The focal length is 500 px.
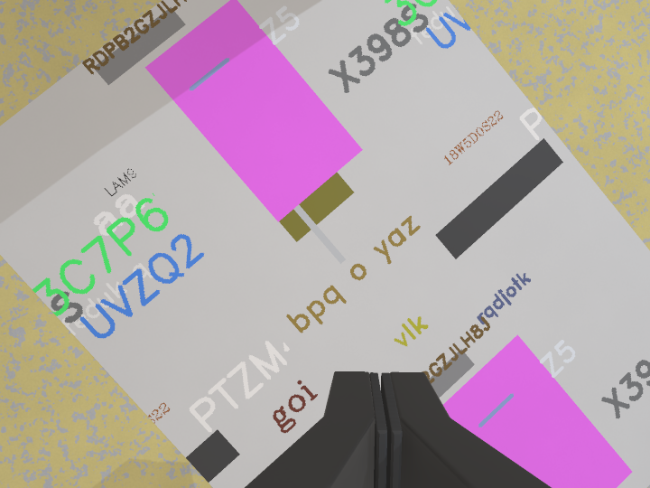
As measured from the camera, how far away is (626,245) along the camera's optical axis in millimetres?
224

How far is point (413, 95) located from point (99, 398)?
18.0 centimetres

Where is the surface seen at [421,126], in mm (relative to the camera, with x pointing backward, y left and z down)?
(-214, -41, -51)

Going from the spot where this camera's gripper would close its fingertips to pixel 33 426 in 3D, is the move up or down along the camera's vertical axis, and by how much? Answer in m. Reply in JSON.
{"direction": "down", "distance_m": 0.027}

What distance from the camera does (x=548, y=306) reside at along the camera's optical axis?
0.219 m

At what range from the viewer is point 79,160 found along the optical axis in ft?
0.649

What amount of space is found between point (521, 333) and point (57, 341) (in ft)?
0.634

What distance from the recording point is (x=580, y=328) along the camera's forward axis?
221 mm

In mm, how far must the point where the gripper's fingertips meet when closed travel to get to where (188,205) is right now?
118

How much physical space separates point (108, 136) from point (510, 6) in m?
0.181

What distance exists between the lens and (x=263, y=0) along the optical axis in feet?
0.679

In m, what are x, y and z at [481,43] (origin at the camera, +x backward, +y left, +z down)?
(-0.217, -0.069, -0.088)

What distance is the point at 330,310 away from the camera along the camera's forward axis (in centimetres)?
20.8

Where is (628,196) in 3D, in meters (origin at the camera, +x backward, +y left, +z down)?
(-0.224, -0.138, -0.021)

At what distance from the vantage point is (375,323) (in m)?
0.210

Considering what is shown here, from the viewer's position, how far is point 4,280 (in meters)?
0.194

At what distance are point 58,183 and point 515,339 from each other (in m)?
0.202

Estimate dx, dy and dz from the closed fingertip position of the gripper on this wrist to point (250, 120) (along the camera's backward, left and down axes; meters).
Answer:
(-0.077, 0.045, -0.095)

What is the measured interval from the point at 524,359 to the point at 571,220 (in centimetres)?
6.5

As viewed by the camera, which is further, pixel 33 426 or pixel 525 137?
pixel 525 137

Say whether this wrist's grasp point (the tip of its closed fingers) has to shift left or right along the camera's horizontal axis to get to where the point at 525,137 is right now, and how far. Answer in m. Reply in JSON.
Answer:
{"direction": "right", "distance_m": 0.075}

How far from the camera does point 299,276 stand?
0.679 feet

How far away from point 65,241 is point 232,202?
0.221 feet
